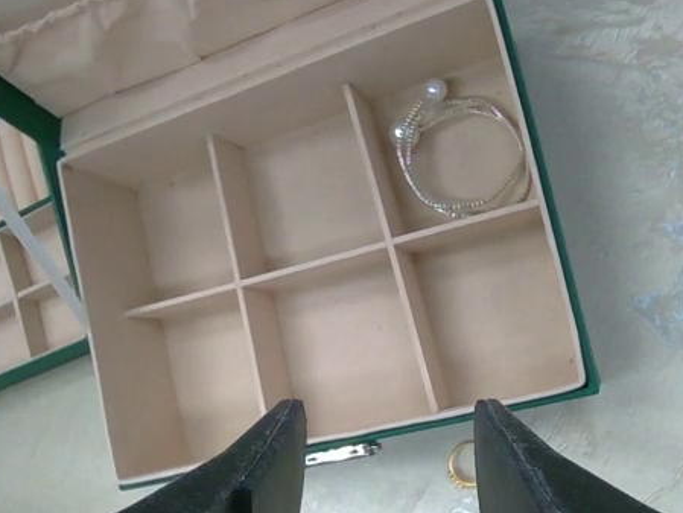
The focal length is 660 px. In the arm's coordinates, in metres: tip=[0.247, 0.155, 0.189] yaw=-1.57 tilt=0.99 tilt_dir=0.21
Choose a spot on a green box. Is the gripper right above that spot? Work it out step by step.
Green box: at (333, 326)
Where the gripper would land: (505, 395)
Error right in the image ≈ -0.087 m
Error up in the image ≈ 0.036 m
Image right, in the arm's axes = (cos(yaw), sin(yaw)) = (cos(-1.57), sin(-1.57)) = (0.001, -1.000)
Image up, in the arm's axes = (-sin(yaw), cos(yaw)) = (1.000, 0.001)
Move = error right × image right + error up × image up = -0.087 × (0.001, -1.000) + 0.036 × (1.000, 0.001) = (0.036, 0.087) m
Goal = tip + move = (0.247, 0.155) + (0.036, 0.087) = (0.283, 0.242) m
Length of the move = √(0.036² + 0.087²) = 0.094 m
Lined up (within 0.02 m)? 0.094 ≥ 0.02, so no
